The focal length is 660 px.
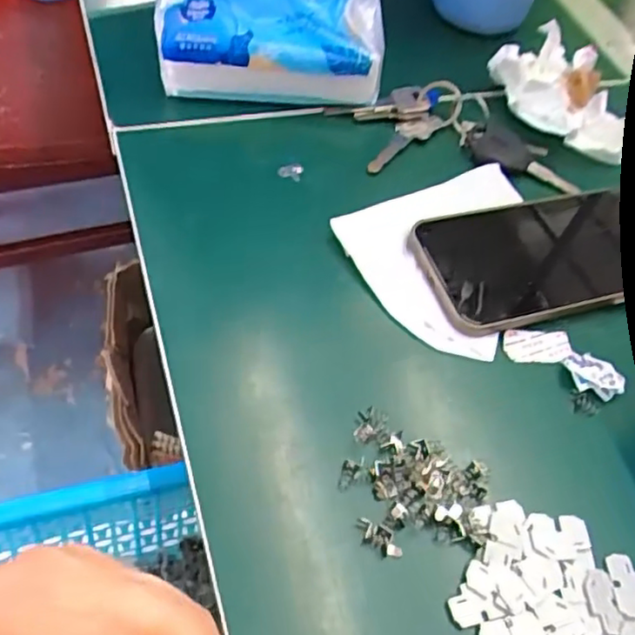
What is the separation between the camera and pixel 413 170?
42.5cm

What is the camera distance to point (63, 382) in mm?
1053

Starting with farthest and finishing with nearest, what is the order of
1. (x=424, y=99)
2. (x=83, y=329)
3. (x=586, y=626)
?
(x=83, y=329) → (x=424, y=99) → (x=586, y=626)

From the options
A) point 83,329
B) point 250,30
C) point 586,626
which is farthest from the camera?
point 83,329

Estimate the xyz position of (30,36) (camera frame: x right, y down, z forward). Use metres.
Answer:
(-0.390, -0.382, 0.889)

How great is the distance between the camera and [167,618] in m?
0.156

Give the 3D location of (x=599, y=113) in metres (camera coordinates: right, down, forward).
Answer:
(0.207, -0.150, 0.480)

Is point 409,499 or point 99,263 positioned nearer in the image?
point 409,499

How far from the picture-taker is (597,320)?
375 mm

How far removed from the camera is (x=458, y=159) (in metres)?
0.446

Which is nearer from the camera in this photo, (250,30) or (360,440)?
(360,440)

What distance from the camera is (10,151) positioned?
0.772 meters

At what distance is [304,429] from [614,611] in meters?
0.152

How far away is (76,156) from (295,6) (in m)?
0.470

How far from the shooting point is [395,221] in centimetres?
38.4

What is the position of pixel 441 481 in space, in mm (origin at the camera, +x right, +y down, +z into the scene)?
(57, 75, 300)

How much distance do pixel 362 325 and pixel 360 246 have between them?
4.8 centimetres

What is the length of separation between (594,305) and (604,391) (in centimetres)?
5.8

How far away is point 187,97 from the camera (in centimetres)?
42.8

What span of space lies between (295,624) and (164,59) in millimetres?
328

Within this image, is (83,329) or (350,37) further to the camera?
(83,329)

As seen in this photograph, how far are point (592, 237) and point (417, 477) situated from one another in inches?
9.07

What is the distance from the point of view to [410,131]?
44.1 cm
